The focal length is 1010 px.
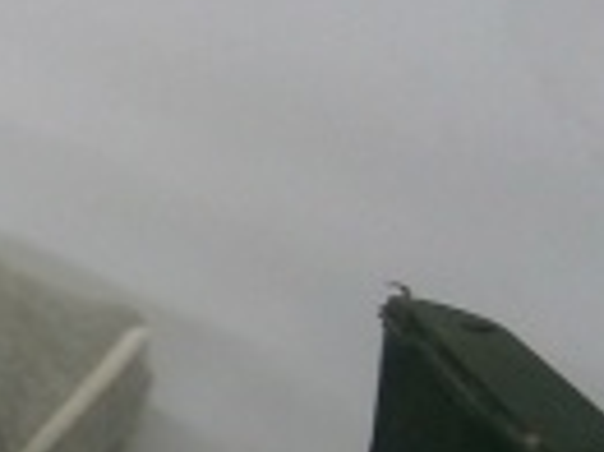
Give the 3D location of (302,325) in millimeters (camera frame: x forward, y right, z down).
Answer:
(164, -1, 16)

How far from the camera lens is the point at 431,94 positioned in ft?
0.644

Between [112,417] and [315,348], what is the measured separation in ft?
0.126

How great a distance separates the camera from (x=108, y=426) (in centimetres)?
13.0

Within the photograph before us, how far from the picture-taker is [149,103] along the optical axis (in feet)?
0.617

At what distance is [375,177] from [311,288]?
26mm

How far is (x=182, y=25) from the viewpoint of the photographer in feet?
0.661

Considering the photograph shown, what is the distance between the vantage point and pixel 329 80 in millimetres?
196

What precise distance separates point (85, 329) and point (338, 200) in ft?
0.210

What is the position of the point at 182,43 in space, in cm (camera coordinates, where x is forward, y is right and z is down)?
(19.8, -2.4, -3.5)

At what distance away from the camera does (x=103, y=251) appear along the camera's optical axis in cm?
16.8

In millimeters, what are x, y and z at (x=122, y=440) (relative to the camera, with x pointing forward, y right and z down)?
(146, -27, 32)

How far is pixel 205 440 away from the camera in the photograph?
150mm

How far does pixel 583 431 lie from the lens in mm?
80

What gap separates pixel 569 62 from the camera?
0.205m

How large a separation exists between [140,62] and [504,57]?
0.068m
